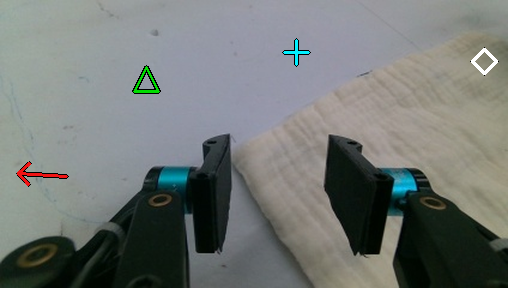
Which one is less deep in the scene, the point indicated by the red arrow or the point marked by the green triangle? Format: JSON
{"answer": "point indicated by the red arrow"}
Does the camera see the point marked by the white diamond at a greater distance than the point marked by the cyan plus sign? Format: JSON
{"answer": true}
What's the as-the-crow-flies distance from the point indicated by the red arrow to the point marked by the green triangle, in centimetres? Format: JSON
{"answer_cm": 8.1}
